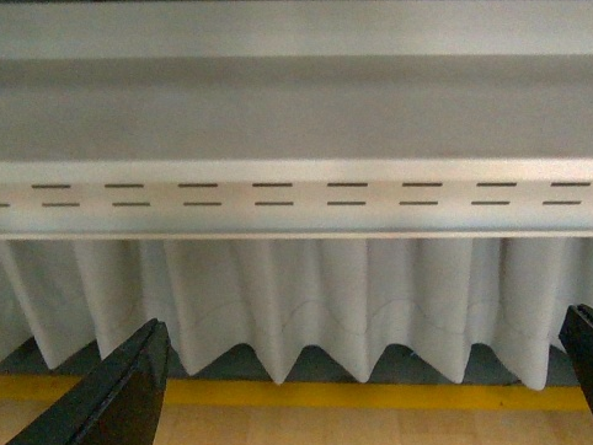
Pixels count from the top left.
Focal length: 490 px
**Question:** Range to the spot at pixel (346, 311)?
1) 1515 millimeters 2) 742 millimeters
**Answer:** 2

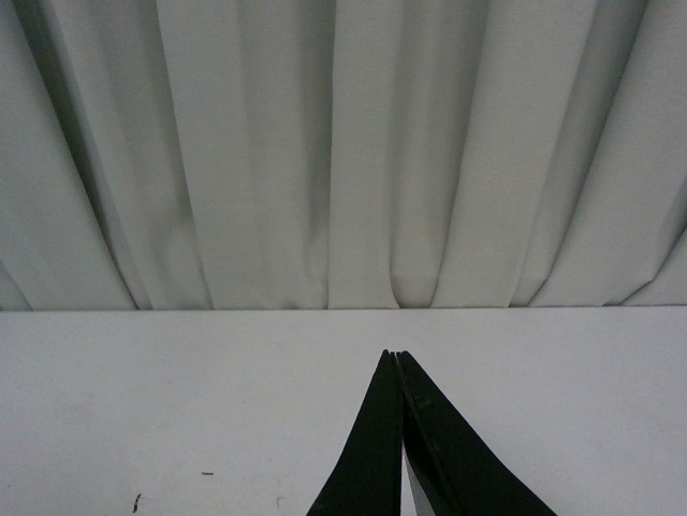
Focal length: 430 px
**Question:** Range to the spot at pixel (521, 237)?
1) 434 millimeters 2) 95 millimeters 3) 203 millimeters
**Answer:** 1

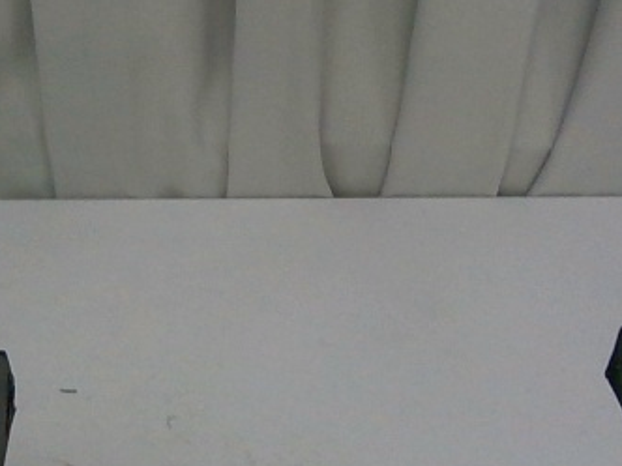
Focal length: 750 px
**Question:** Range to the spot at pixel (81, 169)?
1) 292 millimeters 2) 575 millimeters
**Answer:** 2

